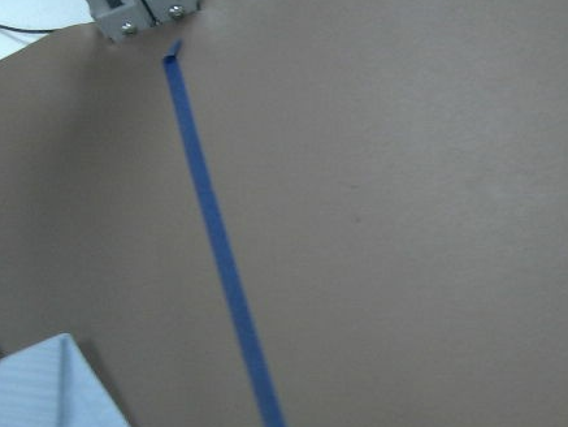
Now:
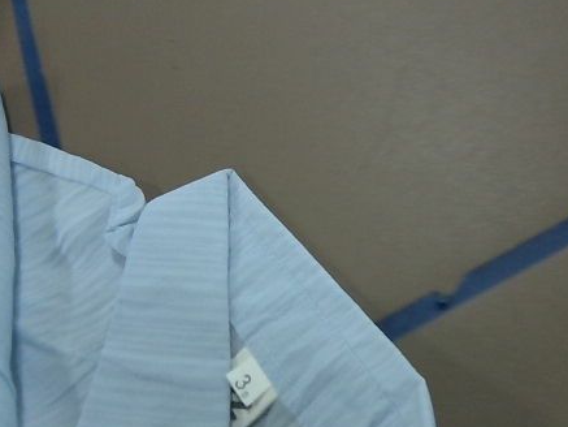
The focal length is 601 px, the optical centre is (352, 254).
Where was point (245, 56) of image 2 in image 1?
[433, 222]
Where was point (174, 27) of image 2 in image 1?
[356, 169]
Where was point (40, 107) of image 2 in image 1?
[217, 233]
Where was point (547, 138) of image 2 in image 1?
out of view
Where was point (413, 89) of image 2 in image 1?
out of view
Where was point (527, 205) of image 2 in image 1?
out of view
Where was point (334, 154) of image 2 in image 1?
[534, 361]
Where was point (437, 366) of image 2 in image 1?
out of view
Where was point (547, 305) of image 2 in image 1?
out of view
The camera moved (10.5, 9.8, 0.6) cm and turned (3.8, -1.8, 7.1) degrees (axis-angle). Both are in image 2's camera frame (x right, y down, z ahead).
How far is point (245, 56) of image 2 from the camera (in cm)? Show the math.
Match in image 1: (433, 222)
Lens distortion: small
Without the rotation = (433, 222) rotated by (-3.8, 1.8, -7.1) degrees = (450, 251)
Parallax in x = 450 - 245 = 205 px
Pixels from centre = 450 - 352 = 98 px
Depth = (focal length × move right - pixels from centre × move ahead) / parallax = (601 × 10.5 - 98 × 0.6) / 205 = (6310.5 - 58.8) / 205 = 6251.7 / 205 = 30.5 cm
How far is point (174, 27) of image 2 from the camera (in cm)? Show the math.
Match in image 1: (356, 169)
Lens distortion: small
Without the rotation = (356, 169) rotated by (-3.8, 1.8, -7.1) degrees = (367, 208)
Parallax in x = 367 - 174 = 193 px
Pixels from centre = 367 - 352 = 15 px
Depth = (focal length × move right - pixels from centre × move ahead) / parallax = (601 × 10.5 - 15 × 0.6) / 193 = (6310.5 - 9) / 193 = 6301.5 / 193 = 32.7 cm
